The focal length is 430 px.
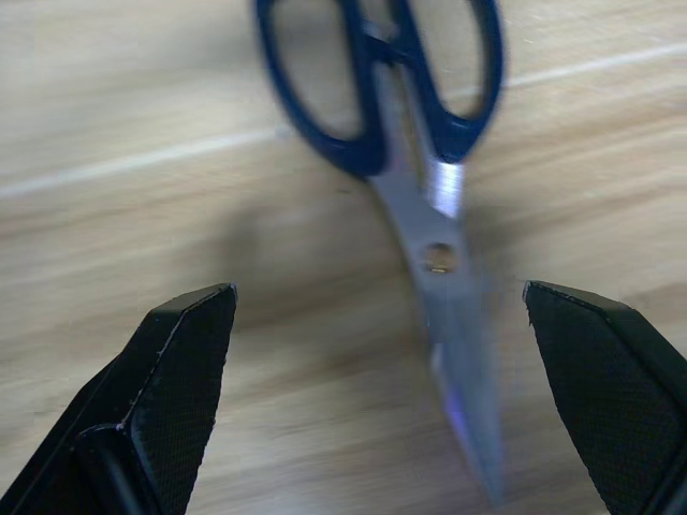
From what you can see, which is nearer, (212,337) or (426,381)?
(212,337)

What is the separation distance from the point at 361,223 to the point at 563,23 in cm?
11.1

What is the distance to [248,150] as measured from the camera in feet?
0.466

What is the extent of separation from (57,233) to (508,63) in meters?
0.166

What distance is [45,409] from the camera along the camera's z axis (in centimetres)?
12.5

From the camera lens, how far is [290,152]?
0.143m

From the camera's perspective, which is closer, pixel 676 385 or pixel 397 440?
pixel 676 385

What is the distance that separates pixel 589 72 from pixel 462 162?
6.4 centimetres

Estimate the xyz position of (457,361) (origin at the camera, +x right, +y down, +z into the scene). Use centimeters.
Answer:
(3.5, 3.1, 12.7)

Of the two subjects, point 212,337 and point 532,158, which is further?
point 532,158

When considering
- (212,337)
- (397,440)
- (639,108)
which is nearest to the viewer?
(212,337)

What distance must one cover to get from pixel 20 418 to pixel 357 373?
10.1 centimetres

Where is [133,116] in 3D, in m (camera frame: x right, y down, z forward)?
(-0.070, -0.049, 0.142)

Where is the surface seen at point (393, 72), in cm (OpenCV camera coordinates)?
(1.8, -6.5, 14.7)

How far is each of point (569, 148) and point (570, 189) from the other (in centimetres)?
1.5

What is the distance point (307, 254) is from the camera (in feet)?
0.447

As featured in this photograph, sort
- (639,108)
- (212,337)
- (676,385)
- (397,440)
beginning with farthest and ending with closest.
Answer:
(639,108)
(397,440)
(212,337)
(676,385)

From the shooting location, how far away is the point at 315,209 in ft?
0.457

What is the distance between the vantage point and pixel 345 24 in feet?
0.489

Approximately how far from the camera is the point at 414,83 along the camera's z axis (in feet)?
0.476

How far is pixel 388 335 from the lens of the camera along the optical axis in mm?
132

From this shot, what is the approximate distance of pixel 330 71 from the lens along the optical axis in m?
0.149

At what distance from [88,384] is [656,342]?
91 millimetres
